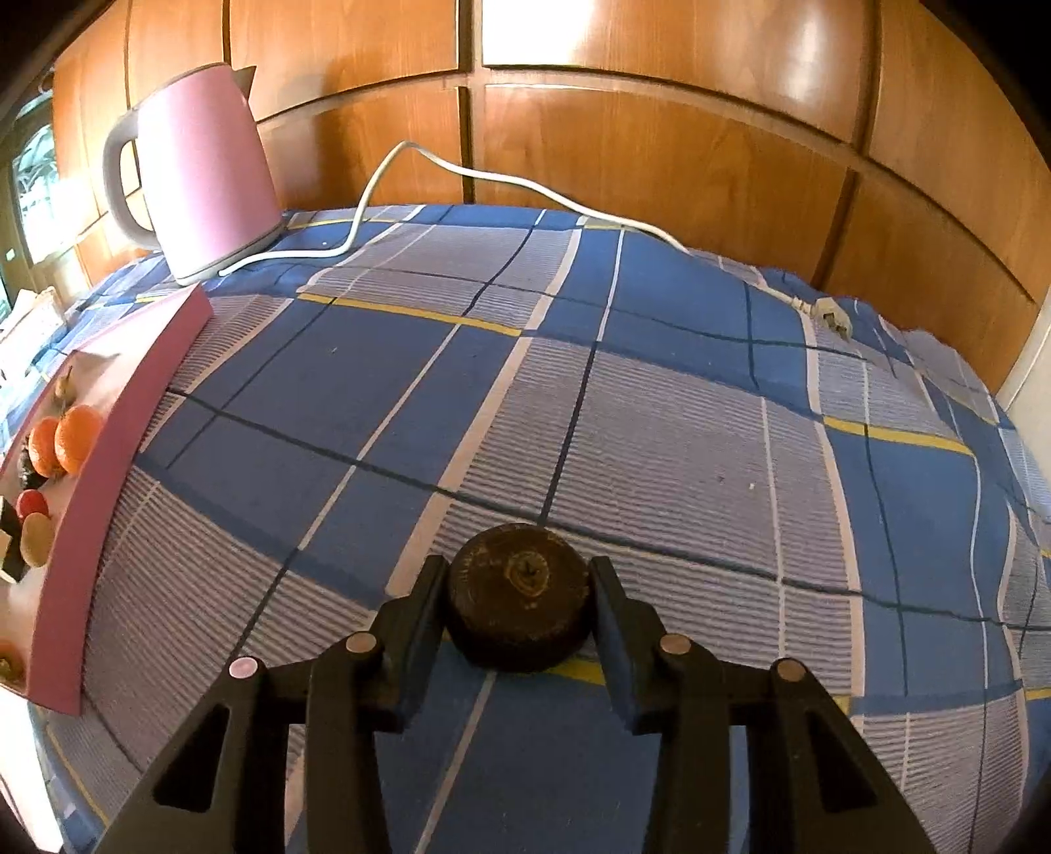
Prompt: A rangefinder aimed at the dark round fruit seen at (519, 588) accidentally measured the pink electric kettle instead. Is the resulting reading for the dark round fruit seen at (519, 588) too low or too high?
Response: Too high

Prompt: If things can only be pushed rightward in the camera's view, which of the dark round fruit seen at (519, 588) or the pink electric kettle should be pushed to widen the gap between them?
Response: The dark round fruit

Prompt: To swap the places of the pink electric kettle and the dark round fruit seen at (519, 588), which way in the image must the pink electric kettle move, left or right?
Response: Right

